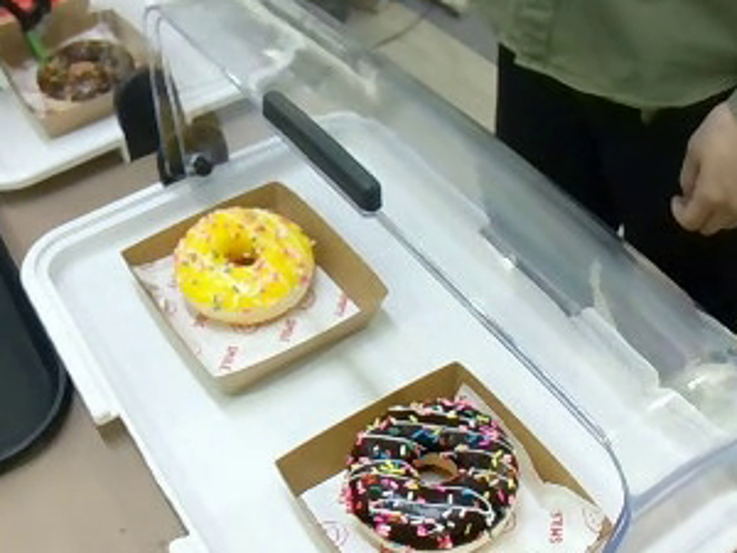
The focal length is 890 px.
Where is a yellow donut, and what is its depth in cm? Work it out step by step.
Position in the image: (244, 261)
Edge pixels: (178, 265), (313, 265)
Size in the image = 313 − 178 = 135 px
Real size ≈ 9.0 cm
Distance = focal length × real size ÷ size in the image = 890 × 9.0 ÷ 135 = 59.3 cm
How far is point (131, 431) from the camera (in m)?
0.524
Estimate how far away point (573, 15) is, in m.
0.660
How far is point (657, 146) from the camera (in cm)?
73.1
